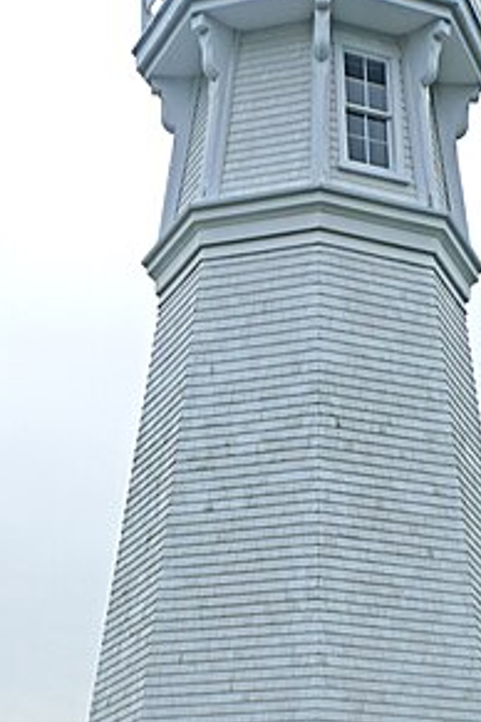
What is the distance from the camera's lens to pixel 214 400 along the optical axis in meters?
19.1

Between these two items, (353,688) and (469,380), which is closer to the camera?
(353,688)

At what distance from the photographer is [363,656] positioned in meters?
17.6

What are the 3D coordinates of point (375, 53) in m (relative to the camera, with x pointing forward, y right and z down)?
(20.80, 1.54, -3.49)

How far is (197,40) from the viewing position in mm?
21124

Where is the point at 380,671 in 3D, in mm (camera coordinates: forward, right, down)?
(17637, 1366, 3023)

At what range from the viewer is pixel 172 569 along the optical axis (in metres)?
18.4

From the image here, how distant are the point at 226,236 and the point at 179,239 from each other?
2.86 ft

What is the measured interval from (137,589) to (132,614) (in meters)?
0.27

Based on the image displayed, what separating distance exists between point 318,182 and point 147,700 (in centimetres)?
575

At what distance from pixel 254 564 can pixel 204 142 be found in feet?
17.0

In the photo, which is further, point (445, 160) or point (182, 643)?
point (445, 160)

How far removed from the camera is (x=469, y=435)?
799 inches

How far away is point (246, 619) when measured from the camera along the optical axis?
58.6 feet

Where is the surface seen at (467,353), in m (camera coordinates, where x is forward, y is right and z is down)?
(21.05, 2.63, -0.09)

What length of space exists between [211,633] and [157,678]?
70 centimetres

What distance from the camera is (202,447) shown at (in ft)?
62.2

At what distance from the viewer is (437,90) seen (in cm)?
2210

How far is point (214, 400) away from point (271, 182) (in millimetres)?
2565

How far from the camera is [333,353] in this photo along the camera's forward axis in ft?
62.2
